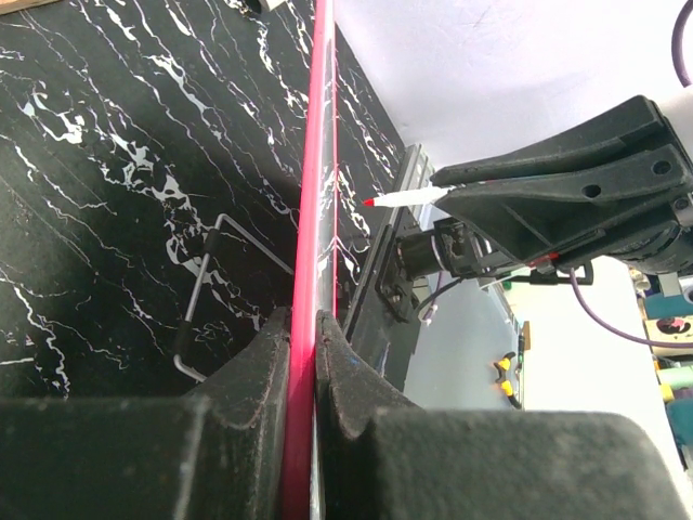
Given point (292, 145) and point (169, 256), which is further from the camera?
point (292, 145)

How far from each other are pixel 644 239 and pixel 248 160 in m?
0.332

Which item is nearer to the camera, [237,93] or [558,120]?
[237,93]

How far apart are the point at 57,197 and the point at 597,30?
75.3cm

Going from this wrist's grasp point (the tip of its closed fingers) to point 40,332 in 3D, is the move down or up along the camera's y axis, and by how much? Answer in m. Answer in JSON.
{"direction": "down", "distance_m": 0.023}

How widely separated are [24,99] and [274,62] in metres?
0.319

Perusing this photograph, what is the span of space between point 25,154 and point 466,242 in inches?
18.93

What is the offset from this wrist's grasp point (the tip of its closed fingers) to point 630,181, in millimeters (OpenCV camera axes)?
(162, -60, 107)

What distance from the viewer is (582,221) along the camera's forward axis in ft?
0.928

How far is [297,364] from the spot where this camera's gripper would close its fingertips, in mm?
41

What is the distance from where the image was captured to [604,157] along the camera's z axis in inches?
10.86

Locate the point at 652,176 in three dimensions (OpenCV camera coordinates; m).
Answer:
(0.156, -0.043, 0.252)

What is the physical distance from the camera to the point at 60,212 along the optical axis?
284mm

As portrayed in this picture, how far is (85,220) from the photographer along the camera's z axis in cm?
29.7

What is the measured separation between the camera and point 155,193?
35.2 cm

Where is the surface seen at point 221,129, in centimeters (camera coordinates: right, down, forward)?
(-11.9, -12.4, 43.6)

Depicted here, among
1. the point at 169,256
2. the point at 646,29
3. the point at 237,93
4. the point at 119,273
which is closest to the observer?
the point at 119,273

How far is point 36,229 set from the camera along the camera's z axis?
26.8 centimetres

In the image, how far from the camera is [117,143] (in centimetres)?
33.3

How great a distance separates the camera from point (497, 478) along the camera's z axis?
0.103 feet

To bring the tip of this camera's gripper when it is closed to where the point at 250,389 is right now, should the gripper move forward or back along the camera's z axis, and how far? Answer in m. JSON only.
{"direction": "back", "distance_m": 0.067}

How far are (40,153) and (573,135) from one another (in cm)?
32.5

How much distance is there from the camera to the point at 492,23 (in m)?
0.729

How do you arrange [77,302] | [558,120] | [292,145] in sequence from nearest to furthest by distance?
1. [77,302]
2. [292,145]
3. [558,120]

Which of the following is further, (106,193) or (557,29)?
(557,29)

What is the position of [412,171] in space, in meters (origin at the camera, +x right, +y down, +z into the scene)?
(0.111, -0.152, 0.823)

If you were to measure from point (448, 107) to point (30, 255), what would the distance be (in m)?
0.725
